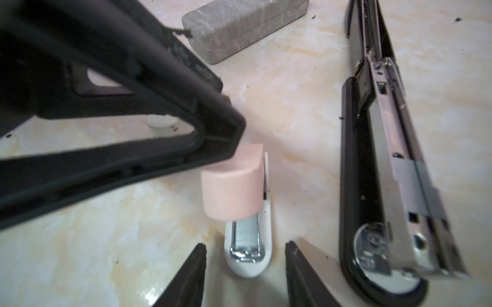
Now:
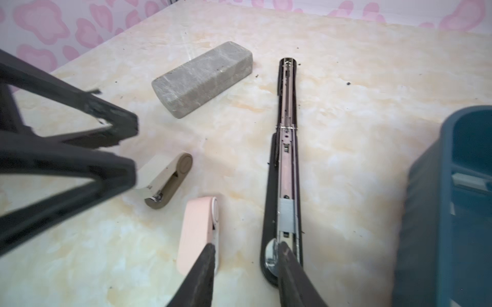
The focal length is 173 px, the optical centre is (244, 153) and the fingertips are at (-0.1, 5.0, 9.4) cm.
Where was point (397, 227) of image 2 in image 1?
out of view
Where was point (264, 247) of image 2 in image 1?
[349, 235]
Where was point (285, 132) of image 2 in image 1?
[376, 68]
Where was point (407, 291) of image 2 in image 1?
out of view
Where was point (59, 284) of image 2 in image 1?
[56, 248]
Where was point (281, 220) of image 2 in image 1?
[396, 193]
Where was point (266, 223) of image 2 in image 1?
[348, 199]
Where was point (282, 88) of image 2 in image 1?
[360, 18]
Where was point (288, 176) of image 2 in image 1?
[394, 126]
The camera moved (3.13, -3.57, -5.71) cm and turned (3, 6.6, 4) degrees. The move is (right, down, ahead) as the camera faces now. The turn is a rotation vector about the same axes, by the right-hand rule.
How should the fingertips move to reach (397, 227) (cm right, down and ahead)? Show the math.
Same point in image 1: out of view, so can't triangulate
Depth by eye ≈ 16.0 cm
Right of the camera ≈ 14.3 cm
Down from the camera ≈ 6.4 cm
From the fingertips = (right, down, depth) − fingertips = (14.3, 6.4, 16.0) − (-0.1, 5.0, 9.4) = (14.4, 1.4, 6.6) cm
Is that point where the fingertips would close? no
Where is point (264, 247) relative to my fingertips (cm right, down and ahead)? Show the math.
Same point in image 1: (349, 235)
Lens distortion: small
Without the rotation = (349, 235) rotated by (-3, -6.6, -4) degrees = (331, 234)
Disparity in x = 331 − 264 = 67 px
Pixels from centre = 331 − 244 = 87 px
Depth = (focal length × move right − pixels from centre × move ahead) ÷ disparity = (173 × 3.13 − 87 × (-5.71)) ÷ 67 = (541.49 − (-496.77)) ÷ 67 = 1038.26 ÷ 67 = 15.5 cm
Right of the camera ≈ 1.8 cm
Down from the camera ≈ 7.9 cm
From the fingertips = (right, down, depth) − fingertips = (1.8, 7.9, 15.5) − (-0.1, 5.0, 9.4) = (1.9, 2.9, 6.1) cm
Is that point where the fingertips would close? no
